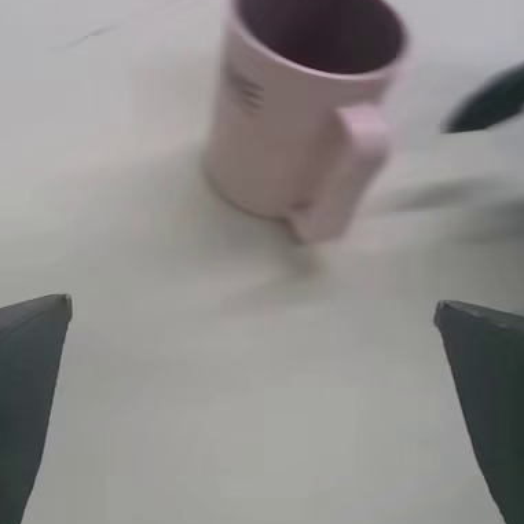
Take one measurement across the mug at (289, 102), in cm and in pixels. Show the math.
Actual size ~ 7.3 cm
Edge pixels: (218, 91), (382, 118)
Size in the image = sqrt((382 - 218)**2 + (118 - 91)**2) = 166 px
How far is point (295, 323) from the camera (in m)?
0.246
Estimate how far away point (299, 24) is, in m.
0.255
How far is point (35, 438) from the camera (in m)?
0.080
